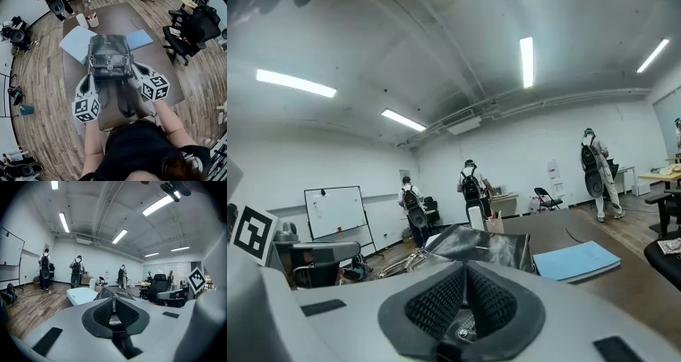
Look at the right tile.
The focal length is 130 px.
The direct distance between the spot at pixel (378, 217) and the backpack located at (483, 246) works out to 3.8m.
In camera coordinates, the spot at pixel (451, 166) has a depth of 4.5m.
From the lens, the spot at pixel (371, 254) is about 2.7m away.
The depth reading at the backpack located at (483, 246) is 0.3m.
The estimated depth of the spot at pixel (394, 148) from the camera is 4.4m.
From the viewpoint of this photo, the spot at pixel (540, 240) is 0.5m away.
